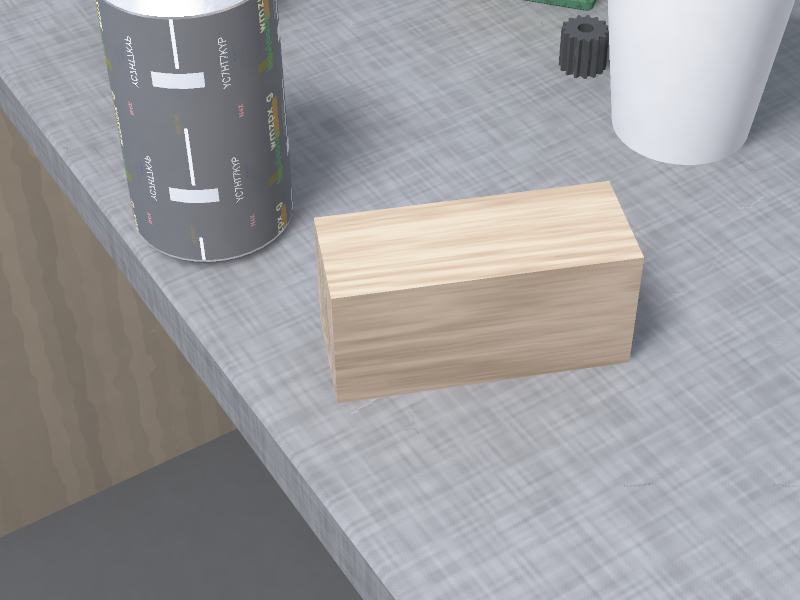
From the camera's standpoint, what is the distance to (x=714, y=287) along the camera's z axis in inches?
22.48

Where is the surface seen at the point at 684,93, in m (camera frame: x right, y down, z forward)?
(0.117, -0.085, 0.597)

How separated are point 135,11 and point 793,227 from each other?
28.0 cm

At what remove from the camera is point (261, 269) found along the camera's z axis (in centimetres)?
58.1

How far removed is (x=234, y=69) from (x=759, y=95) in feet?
0.761

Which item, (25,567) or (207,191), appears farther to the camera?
(25,567)

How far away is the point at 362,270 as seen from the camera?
19.78 inches

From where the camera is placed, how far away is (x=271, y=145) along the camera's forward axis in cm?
55.9

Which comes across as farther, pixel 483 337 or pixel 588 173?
pixel 588 173

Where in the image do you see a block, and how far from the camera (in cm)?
[476,290], 50.2 cm

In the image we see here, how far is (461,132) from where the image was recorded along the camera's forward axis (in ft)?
2.119

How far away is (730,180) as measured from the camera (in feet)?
2.032

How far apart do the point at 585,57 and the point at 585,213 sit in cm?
16.5

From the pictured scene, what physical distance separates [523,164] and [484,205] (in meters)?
0.107

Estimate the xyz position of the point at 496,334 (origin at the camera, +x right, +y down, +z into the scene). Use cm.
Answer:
(3.5, 1.2, 51.9)

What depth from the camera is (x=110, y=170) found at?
62.9 centimetres

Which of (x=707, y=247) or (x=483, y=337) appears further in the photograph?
(x=707, y=247)

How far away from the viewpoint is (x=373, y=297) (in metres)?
0.495
